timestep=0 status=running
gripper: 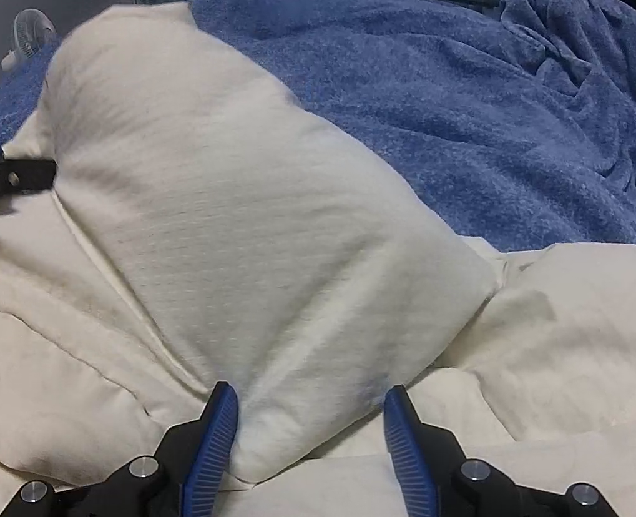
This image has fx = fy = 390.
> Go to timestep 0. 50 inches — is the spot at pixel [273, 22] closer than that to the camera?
Yes.
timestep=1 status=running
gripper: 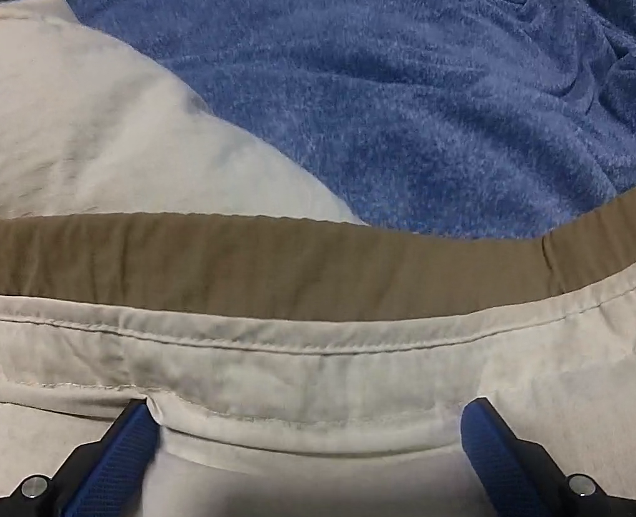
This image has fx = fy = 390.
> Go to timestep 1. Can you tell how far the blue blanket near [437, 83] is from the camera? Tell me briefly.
Roughly 8.3 inches.
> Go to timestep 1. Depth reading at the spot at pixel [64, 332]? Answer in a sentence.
I'd say 3.8 inches.
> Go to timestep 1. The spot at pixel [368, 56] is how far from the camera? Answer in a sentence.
The camera is 8.9 inches from the spot at pixel [368, 56].
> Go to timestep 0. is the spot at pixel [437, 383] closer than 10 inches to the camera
Yes.
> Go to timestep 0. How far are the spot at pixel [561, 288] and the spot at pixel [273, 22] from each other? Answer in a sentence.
It's about 20.9 inches.
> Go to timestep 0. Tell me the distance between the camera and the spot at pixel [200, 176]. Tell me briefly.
Roughly 4.6 inches.
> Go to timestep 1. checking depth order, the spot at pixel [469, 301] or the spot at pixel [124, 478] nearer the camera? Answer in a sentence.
It looks like the spot at pixel [124, 478] is nearer.
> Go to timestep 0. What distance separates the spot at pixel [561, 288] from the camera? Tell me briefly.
Roughly 5.1 inches.
